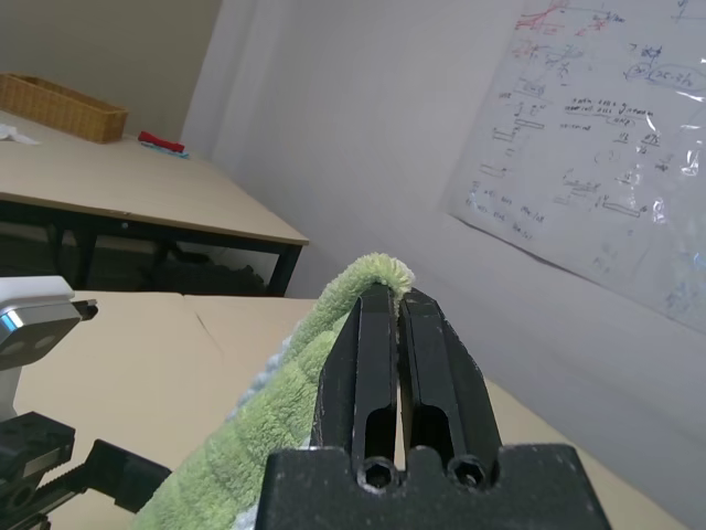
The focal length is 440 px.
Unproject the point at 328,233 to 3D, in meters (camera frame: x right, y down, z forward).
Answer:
(-0.082, -0.128, 1.742)

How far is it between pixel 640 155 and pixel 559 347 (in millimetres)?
505

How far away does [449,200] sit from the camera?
137.1cm

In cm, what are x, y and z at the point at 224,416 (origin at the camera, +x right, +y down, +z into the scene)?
(-15.8, 19.2, 55.2)

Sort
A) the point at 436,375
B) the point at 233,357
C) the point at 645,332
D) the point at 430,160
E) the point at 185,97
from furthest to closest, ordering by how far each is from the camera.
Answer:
the point at 185,97, the point at 430,160, the point at 645,332, the point at 233,357, the point at 436,375

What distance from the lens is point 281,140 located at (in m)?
1.963

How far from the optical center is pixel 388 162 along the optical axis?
1.545m

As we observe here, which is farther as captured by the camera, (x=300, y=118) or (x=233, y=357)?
(x=300, y=118)

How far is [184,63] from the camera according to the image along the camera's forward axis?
6.645 feet

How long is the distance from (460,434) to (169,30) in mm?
2293

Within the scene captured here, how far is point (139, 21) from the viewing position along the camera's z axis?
1.839 metres

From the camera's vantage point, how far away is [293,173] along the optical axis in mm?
1901

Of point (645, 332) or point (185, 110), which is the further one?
point (185, 110)

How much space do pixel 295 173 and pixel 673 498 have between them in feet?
5.300

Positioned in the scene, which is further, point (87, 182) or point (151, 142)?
point (151, 142)

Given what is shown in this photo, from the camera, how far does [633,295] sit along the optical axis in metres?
1.017

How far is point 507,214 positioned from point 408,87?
23.13 inches

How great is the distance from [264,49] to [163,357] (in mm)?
1860

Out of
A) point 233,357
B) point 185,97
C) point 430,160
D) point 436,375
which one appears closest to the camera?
point 436,375

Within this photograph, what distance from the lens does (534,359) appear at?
117.0 centimetres

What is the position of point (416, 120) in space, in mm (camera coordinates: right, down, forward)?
(229, -489, 1468)

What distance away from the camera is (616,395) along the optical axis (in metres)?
1.033

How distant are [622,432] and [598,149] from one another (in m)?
0.687
